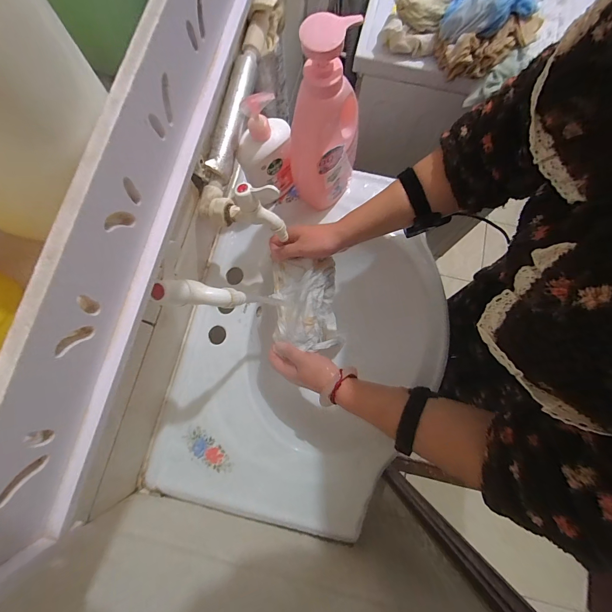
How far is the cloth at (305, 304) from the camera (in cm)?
54.8
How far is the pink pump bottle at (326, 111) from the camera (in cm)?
46.0
